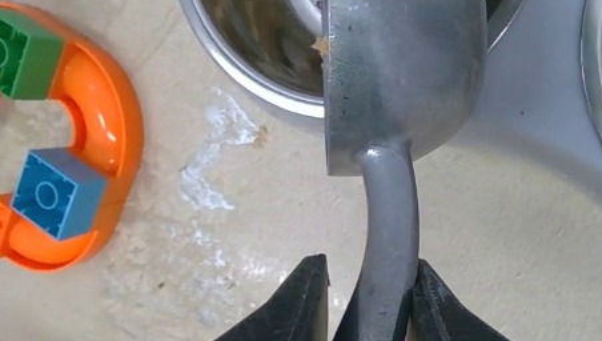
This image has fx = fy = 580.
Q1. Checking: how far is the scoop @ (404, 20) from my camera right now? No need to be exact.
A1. 12 cm

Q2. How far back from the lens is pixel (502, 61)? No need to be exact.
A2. 18 cm

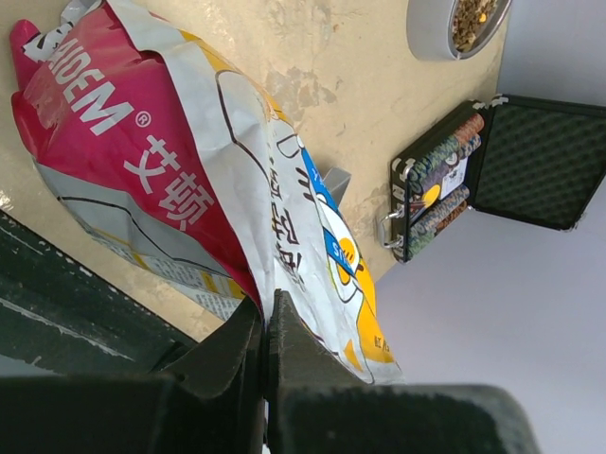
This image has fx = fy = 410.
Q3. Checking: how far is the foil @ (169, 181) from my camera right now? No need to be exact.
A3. 17 cm

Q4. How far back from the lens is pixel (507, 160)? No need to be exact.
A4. 79 cm

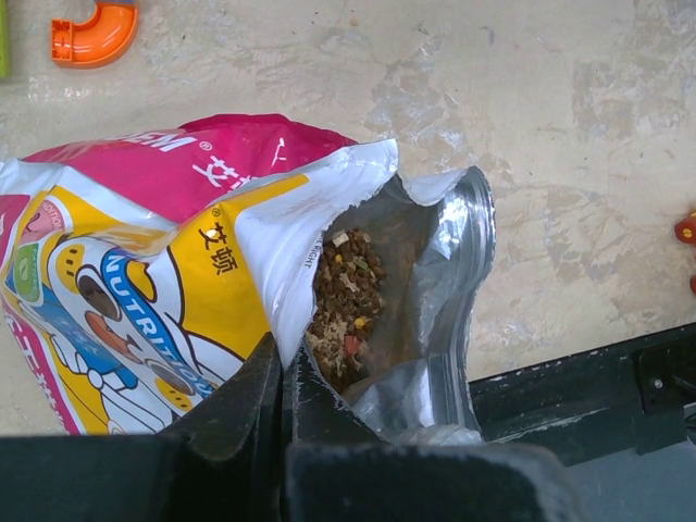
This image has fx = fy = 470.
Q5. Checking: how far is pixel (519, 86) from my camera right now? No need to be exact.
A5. 48 cm

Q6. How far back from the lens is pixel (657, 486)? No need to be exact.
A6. 53 cm

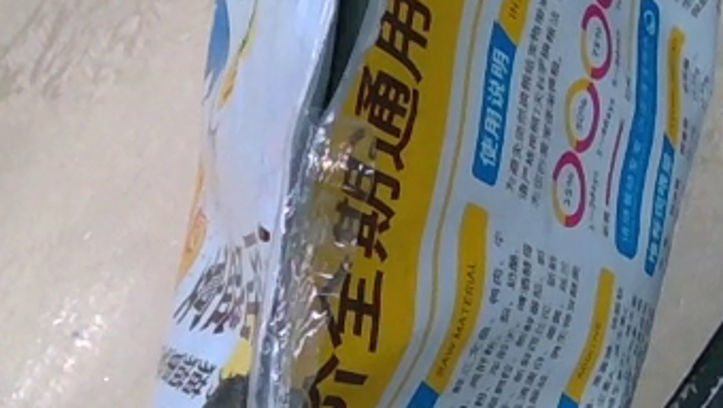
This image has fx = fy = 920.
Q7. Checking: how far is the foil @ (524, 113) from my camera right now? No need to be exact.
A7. 21 cm

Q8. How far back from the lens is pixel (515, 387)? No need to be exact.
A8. 21 cm

